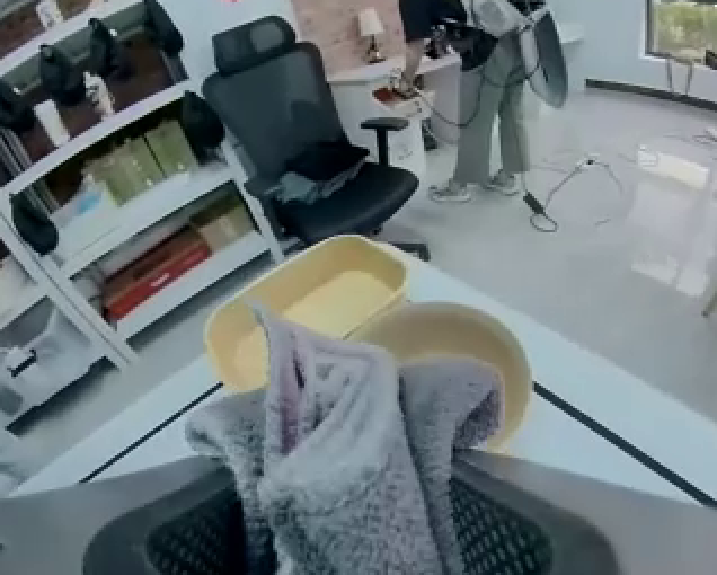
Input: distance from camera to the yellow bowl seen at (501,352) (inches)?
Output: Roughly 8.0 in
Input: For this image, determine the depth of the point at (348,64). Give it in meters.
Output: Roughly 2.238 m
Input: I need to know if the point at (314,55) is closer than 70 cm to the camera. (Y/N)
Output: N
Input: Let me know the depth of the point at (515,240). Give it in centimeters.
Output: Roughly 161.1 cm
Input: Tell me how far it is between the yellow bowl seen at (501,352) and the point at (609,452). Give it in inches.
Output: Roughly 3.8 in
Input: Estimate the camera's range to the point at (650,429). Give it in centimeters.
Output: Roughly 17.3 cm
